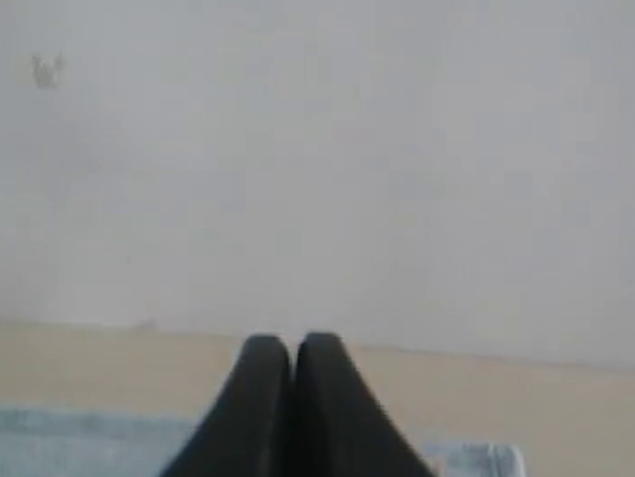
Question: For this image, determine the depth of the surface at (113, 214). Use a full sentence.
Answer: The surface at (113, 214) appears at a camera distance of 28.2 inches.

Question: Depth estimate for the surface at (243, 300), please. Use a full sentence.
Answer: The estimated depth of the surface at (243, 300) from the camera is 29.2 inches.

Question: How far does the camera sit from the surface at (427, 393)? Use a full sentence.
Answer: From the look of it, the surface at (427, 393) is 27.0 inches from the camera.

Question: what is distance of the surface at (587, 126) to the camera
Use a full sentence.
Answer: In camera coordinates, the surface at (587, 126) has a depth of 25.3 inches.

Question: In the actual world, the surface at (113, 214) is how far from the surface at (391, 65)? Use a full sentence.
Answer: Between the surface at (113, 214) and the surface at (391, 65), the distance is 10.1 inches.

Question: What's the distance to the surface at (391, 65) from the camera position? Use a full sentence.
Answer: Seen from the camera, the surface at (391, 65) lies at a depth of 25.1 inches.

